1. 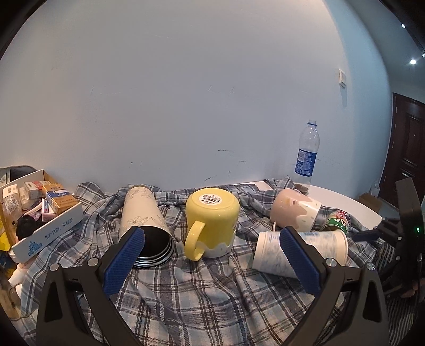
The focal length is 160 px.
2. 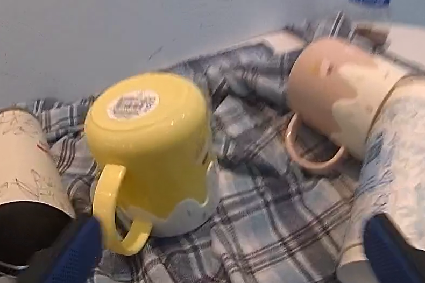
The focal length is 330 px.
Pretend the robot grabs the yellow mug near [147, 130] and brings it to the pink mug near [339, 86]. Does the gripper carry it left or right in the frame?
right

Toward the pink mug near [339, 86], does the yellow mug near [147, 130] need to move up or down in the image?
up

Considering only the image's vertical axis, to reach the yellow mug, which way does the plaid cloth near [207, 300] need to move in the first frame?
up

